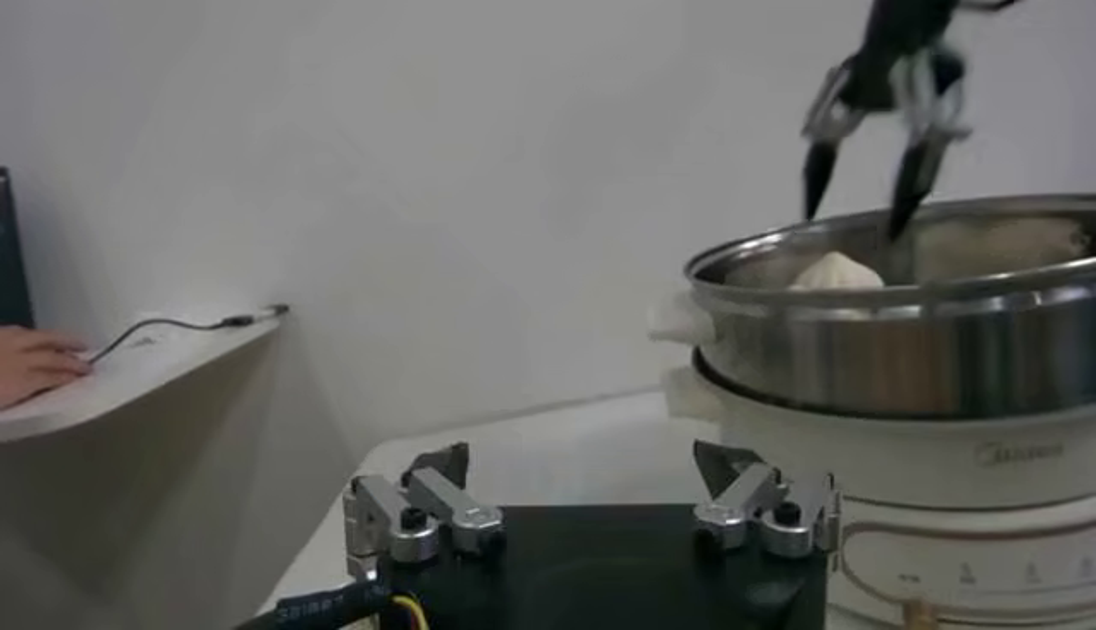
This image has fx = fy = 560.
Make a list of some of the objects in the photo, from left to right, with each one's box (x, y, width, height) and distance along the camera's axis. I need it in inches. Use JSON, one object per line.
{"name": "black monitor", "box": [0, 168, 34, 161], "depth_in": 28.1}
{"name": "white electric steamer", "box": [651, 197, 445, 433], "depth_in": 10.9}
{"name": "stainless steel steamer pot", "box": [685, 195, 411, 224], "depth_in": 10.3}
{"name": "white steamed bun", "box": [789, 252, 95, 39], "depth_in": 18.1}

